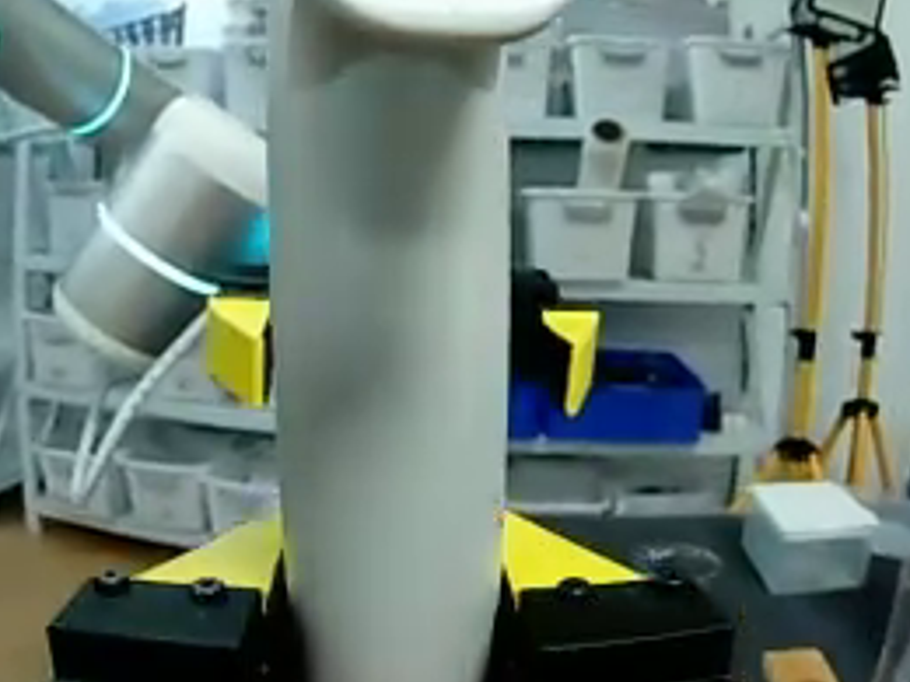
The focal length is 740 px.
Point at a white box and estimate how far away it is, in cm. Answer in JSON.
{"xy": [579, 225], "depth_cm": 180.6}
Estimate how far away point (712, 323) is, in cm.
232.0
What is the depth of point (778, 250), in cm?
213.5
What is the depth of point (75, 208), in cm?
220.6
